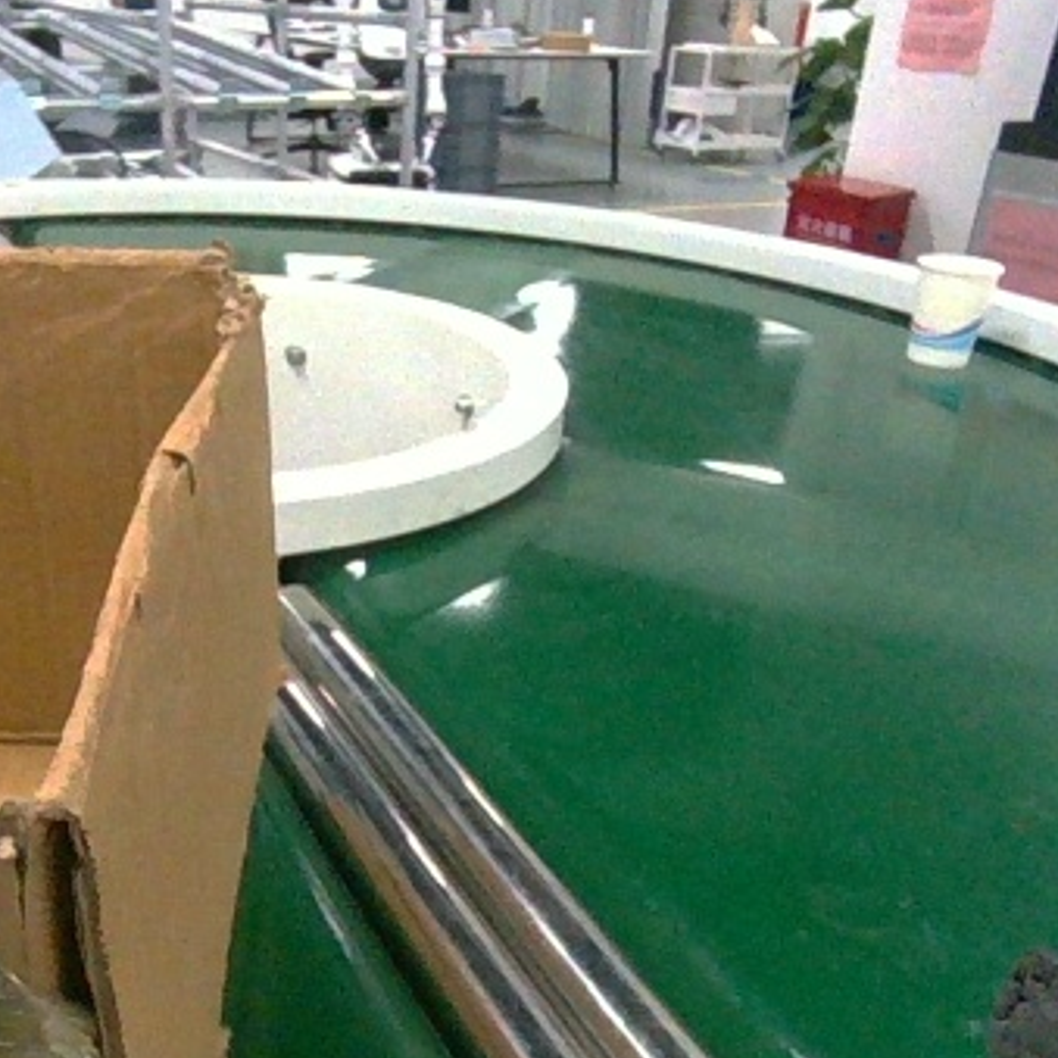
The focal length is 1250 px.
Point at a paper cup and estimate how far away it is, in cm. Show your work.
Position in the image: (953, 304)
Endpoints: (946, 366), (962, 258)
Apparent size = √((962 - 946)² + (366 - 258)²) = 109 px
Actual size ≈ 9.4 cm
Distance = focal length · actual size / apparent size = 1250 · 9.4 / 109 = 107.8 cm
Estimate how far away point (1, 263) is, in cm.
42.1
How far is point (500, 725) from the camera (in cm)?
58.1
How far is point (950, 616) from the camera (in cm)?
71.6
